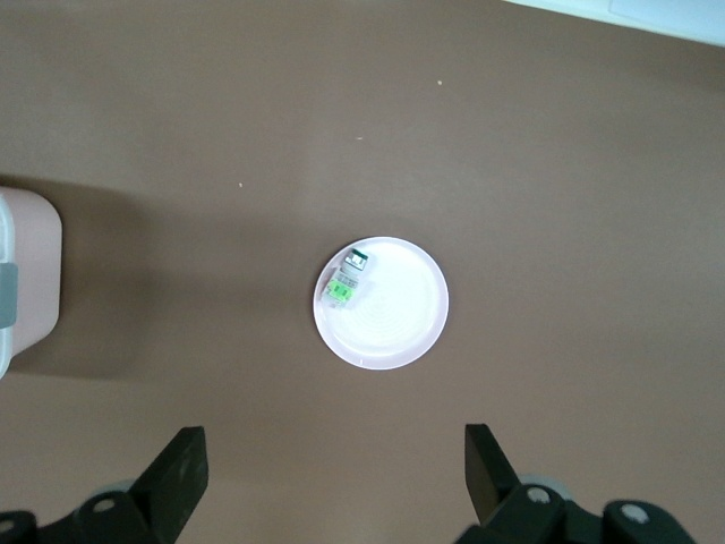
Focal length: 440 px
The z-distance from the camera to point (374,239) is 590 mm.
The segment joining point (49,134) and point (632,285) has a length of 822 mm.
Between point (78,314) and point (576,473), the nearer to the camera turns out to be point (78,314).
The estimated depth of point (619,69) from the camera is 592 mm.
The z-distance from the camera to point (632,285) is 642 mm.
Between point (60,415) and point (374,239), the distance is 499 mm.
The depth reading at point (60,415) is 604 mm.
